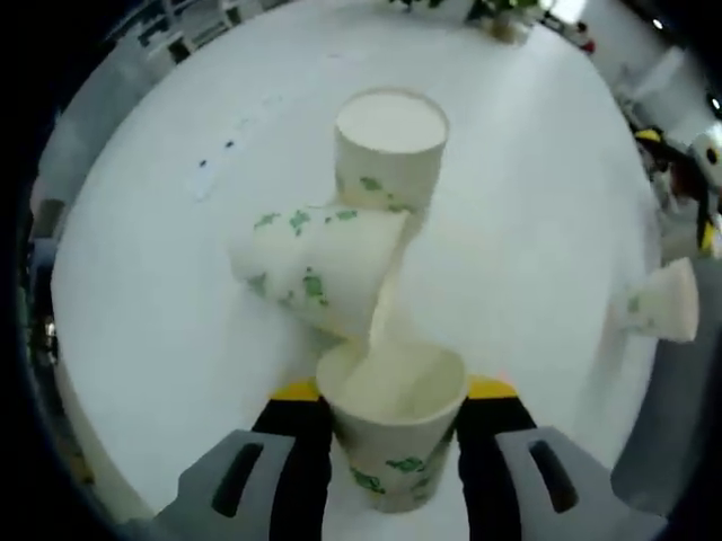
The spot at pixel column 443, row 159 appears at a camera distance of 0.186 m.
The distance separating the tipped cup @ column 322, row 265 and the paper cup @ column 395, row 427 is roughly 0.065 m.
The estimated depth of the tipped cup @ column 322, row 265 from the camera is 0.090 m.
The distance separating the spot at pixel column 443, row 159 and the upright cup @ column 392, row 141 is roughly 0.119 m.
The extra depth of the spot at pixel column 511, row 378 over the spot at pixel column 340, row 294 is 0.060 m.
